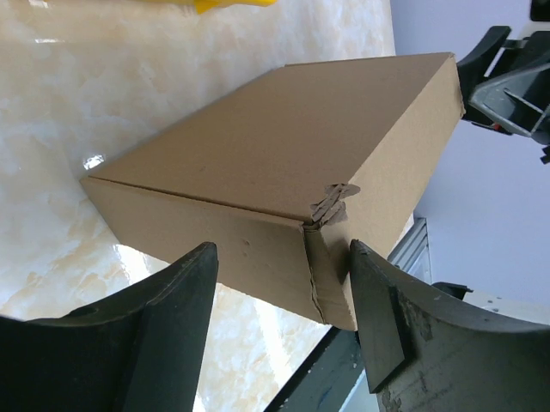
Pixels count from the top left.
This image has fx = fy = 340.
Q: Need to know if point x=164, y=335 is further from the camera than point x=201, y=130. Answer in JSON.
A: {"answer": false}
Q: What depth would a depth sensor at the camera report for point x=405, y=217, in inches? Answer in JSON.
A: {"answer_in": 8.0}
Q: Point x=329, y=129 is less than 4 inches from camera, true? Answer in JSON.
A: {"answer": false}
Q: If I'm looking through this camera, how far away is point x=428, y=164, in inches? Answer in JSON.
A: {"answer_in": 9.3}
